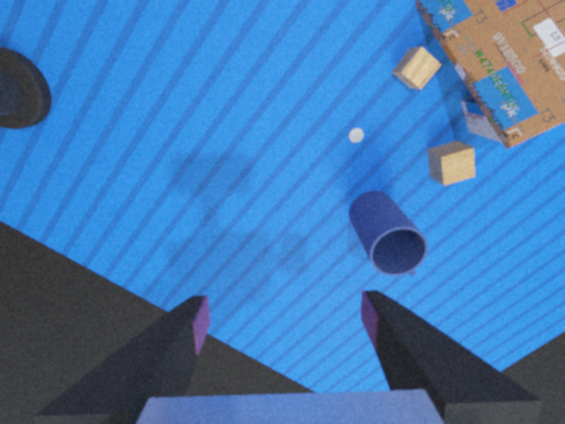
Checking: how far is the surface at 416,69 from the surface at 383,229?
18.4 cm.

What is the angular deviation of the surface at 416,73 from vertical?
90°.

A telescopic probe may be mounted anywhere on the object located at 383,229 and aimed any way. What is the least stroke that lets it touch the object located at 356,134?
7.4 cm.

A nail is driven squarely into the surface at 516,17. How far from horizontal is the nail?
56°.

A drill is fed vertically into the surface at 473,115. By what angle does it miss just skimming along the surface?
0°.

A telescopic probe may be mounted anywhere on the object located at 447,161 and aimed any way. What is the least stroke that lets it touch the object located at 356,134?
9.1 cm.

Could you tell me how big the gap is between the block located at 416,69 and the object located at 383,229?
13.9 cm.

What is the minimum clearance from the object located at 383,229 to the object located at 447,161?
6.0 cm.

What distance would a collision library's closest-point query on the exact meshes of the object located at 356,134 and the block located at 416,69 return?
7.3 cm.

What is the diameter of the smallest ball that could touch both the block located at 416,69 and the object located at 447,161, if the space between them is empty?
8.5 cm.

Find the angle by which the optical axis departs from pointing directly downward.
25°.

